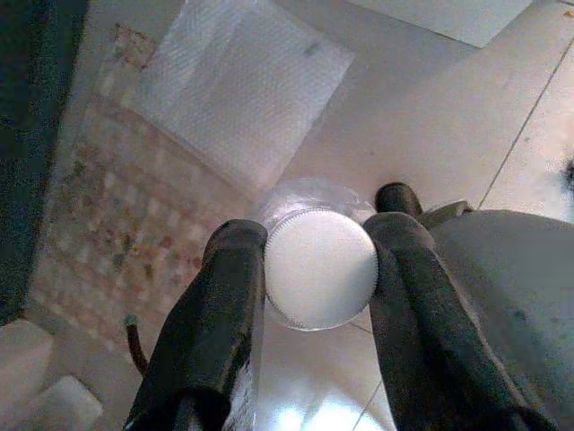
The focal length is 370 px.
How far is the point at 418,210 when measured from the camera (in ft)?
1.90

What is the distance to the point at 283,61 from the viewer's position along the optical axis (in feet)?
1.95

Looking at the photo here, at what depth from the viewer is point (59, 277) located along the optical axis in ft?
2.66

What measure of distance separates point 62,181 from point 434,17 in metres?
0.74

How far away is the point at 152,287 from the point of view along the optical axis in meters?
0.76

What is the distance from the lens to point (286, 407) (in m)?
0.73

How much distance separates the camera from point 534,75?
532 millimetres

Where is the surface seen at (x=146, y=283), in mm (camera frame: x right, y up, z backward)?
(-297, -137, -757)

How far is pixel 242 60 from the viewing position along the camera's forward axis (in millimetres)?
608

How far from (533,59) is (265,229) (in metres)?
0.60

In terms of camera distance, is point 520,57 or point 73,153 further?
point 73,153

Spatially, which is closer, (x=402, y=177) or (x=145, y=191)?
(x=402, y=177)

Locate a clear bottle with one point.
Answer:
[305, 194]

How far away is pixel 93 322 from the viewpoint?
81.5 centimetres

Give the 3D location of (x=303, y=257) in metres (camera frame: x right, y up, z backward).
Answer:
(0.003, -0.010, -0.090)

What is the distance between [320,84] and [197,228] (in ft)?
1.12

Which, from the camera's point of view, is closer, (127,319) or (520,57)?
(520,57)

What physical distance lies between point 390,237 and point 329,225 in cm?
1.6
